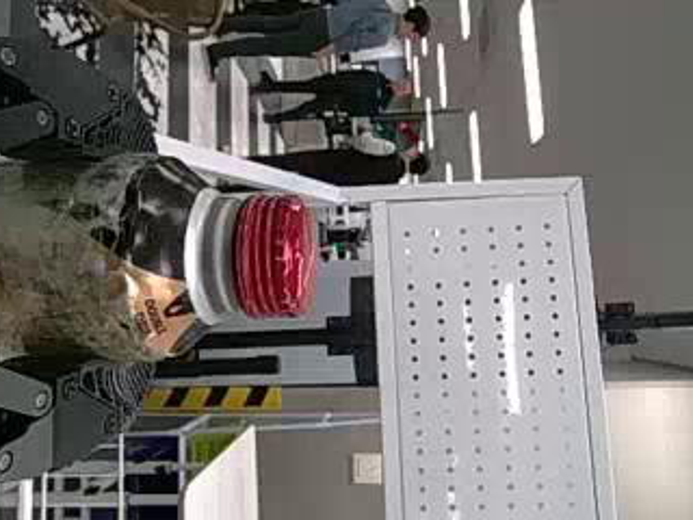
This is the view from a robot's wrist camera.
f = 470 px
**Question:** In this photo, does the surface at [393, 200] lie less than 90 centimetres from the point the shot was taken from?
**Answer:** yes

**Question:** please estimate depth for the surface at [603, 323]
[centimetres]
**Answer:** 128.5 centimetres

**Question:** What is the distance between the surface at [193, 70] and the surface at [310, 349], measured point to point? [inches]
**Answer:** 93.0 inches

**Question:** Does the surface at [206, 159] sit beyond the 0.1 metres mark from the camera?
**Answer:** yes

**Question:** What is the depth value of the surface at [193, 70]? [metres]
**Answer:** 3.353 metres

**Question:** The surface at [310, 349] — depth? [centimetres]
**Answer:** 214.7 centimetres

